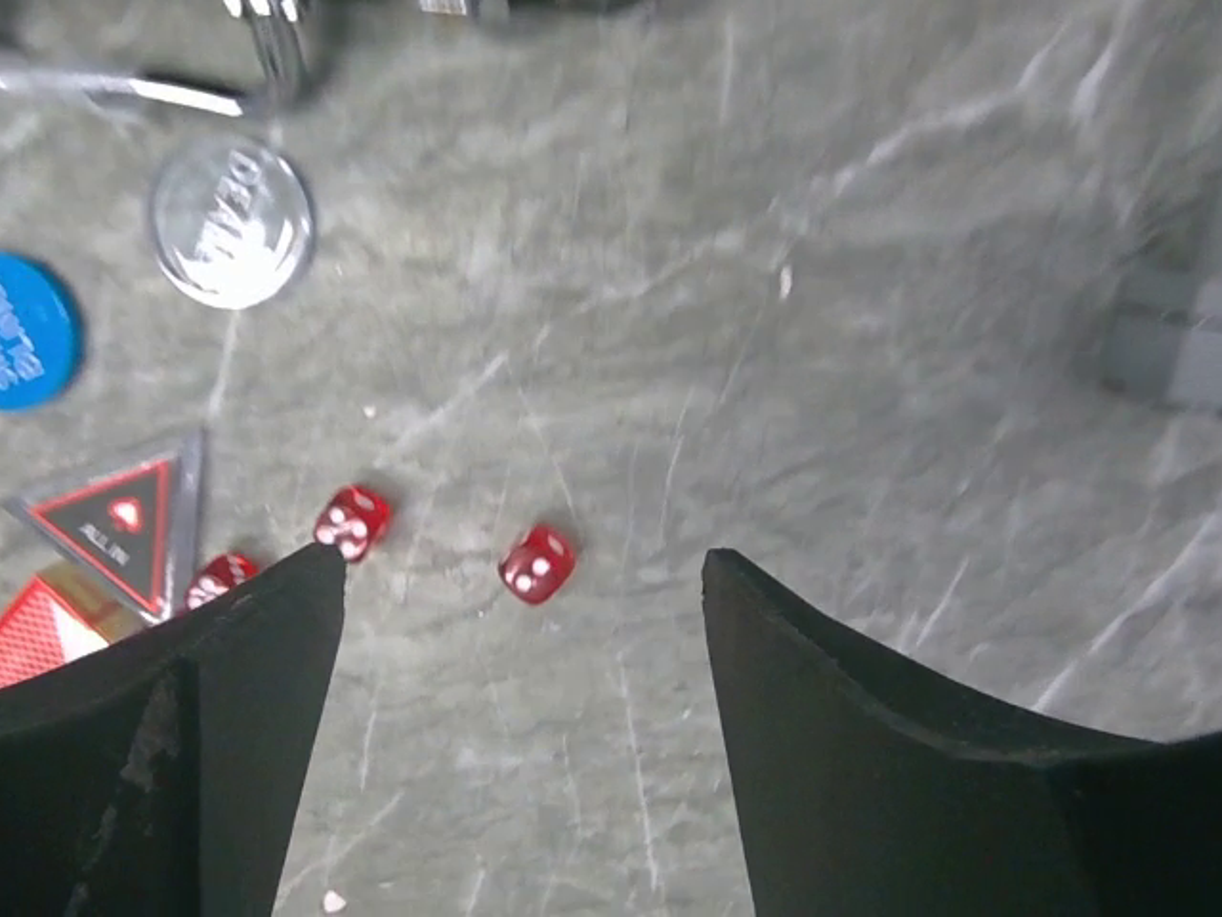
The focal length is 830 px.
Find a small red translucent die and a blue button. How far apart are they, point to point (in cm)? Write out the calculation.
Small red translucent die: pixel (352, 526), depth ≈ 24.8 cm
Blue button: pixel (2, 329), depth ≈ 26.0 cm
Difference across the image ≈ 12.9 cm
Depth difference = 26.0 - 24.8 = 1.2 cm
Straight-line distance = √(difference across the image² + depth difference²) = √(12.9² + 1.2²) = 13.0 cm
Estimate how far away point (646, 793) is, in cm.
27.7
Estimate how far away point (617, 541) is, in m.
0.259
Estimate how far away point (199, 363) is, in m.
0.261
